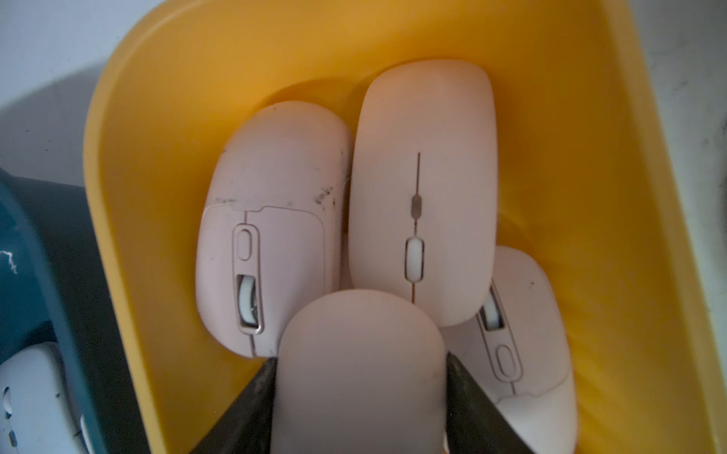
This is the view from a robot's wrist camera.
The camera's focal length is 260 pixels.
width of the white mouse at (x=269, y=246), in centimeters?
The white mouse at (x=269, y=246): about 5.4cm.
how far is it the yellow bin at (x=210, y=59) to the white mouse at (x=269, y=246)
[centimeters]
6.5cm or so.
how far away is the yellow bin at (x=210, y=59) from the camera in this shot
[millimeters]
That's 90mm.
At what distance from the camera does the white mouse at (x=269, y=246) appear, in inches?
About 3.6in from the camera.
